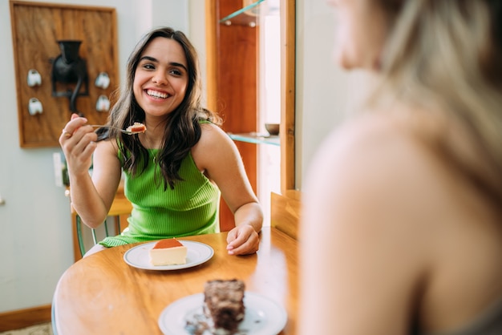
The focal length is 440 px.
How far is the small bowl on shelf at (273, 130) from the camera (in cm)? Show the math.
Opposite edges: (265, 127), (279, 127)
Physical size ≈ 6.2 cm
Size in pixels = 279 - 265 = 14 px
Depth = focal length × physical size / size in pixels = 440 × 6.2 / 14 = 194.9 cm
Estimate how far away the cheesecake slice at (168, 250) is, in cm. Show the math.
Opposite edges: (149, 252), (186, 252)
Physical size ≈ 9.9 cm
Size in pixels = 186 - 149 = 37 px
Depth = focal length × physical size / size in pixels = 440 × 9.9 / 37 = 117.7 cm
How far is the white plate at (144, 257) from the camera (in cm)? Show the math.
Opposite edges: (123, 258), (214, 253)
Physical size ≈ 25.9 cm
Size in pixels = √((214 - 123)² + (258 - 253)²) = 91 px
Depth = focal length × physical size / size in pixels = 440 × 25.9 / 91 = 125.2 cm
